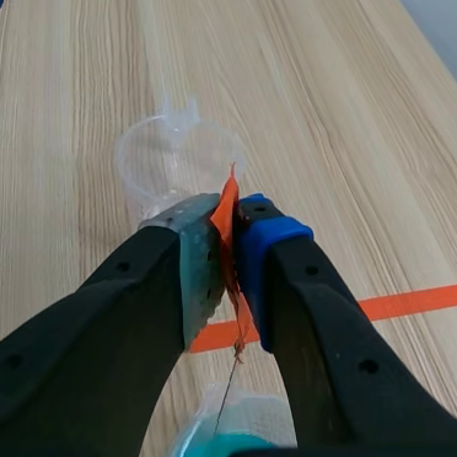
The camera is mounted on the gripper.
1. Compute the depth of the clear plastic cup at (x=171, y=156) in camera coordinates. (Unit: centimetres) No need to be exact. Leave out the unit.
46
